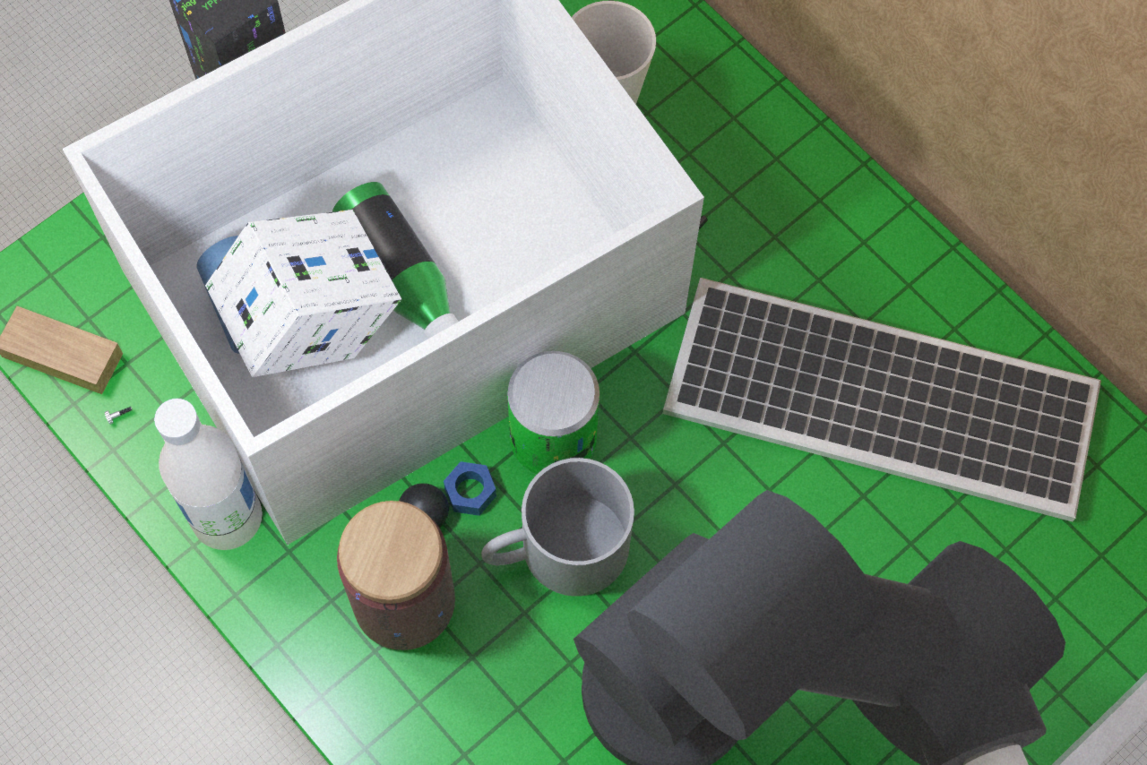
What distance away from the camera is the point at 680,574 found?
1.147 m

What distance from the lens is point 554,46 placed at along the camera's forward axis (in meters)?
1.544

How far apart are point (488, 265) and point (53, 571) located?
3.042 ft

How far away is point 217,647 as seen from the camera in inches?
89.52

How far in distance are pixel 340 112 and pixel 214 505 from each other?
14.85 inches

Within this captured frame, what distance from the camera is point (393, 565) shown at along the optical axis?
55.11 inches

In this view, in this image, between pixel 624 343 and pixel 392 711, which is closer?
pixel 392 711

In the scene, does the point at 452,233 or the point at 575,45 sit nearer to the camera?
the point at 575,45

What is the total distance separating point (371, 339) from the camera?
1629mm

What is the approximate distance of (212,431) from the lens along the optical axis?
1.425 m

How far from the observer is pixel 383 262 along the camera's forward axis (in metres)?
1.604

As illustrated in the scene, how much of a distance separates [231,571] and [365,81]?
1.416 feet

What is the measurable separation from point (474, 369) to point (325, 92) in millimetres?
291

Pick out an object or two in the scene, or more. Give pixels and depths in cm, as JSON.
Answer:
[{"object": "jar", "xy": [397, 575], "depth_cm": 139.7}, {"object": "bottle", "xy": [206, 477], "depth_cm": 141.7}]

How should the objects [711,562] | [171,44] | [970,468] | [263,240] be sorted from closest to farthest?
1. [711,562]
2. [263,240]
3. [970,468]
4. [171,44]

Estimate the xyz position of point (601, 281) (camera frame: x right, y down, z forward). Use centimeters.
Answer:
(2.2, -7.9, 146.7)

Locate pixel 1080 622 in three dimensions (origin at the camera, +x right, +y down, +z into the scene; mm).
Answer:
(420, 199, 1545)

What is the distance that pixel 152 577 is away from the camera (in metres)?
2.306
